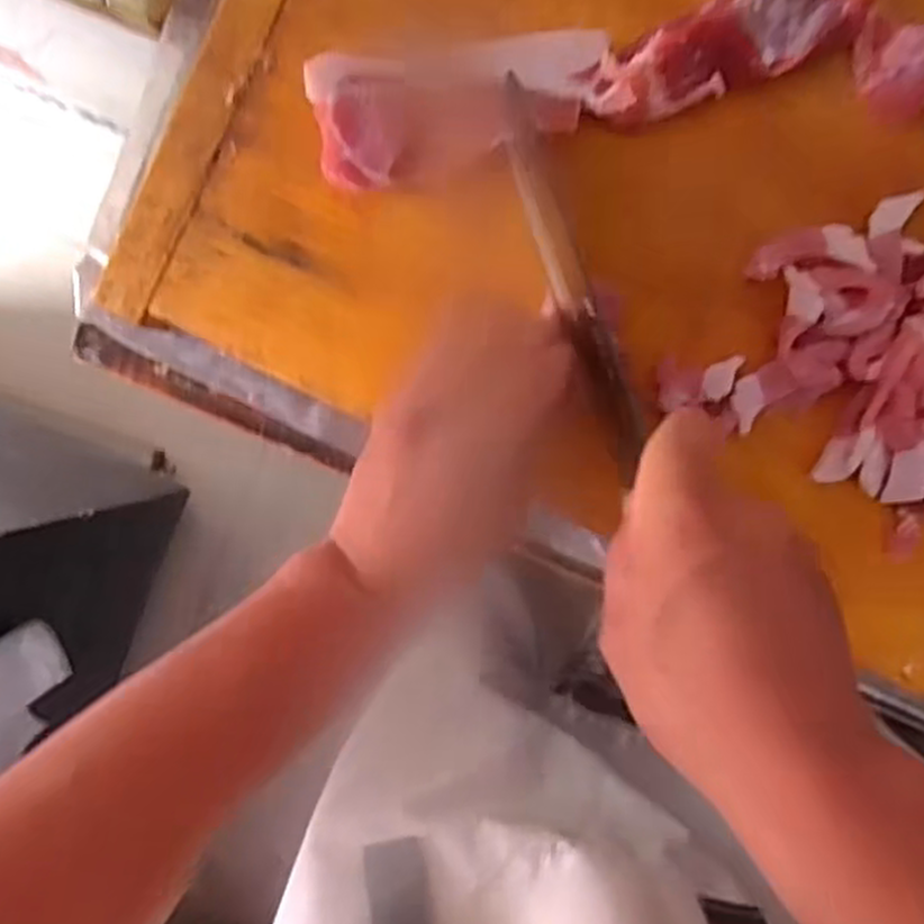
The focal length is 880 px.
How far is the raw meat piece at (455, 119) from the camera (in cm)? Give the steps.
Edges: (303, 81), (606, 51)
Real span ≈ 13.8 cm
Span in pixels = √((606 − 303)² + (81 − 51)²) = 304 px
Distance from the camera = focal length × real span ÷ span in pixels = 880 × 13.8 ÷ 304 = 39.9 cm
